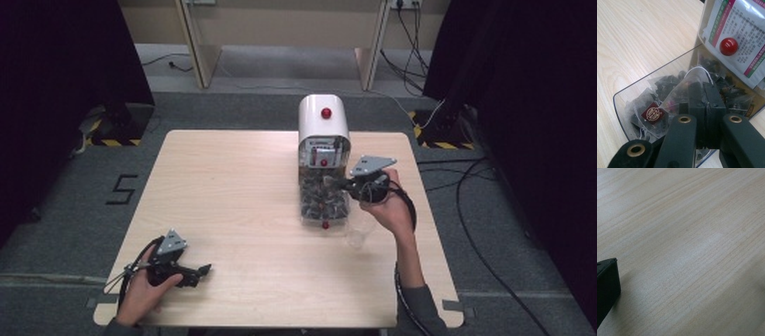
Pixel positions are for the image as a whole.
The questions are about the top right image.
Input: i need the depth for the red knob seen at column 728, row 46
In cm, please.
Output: Maybe 14.2 centimetres.
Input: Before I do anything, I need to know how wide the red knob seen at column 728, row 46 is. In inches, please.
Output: That'd be about 0.6 inches.
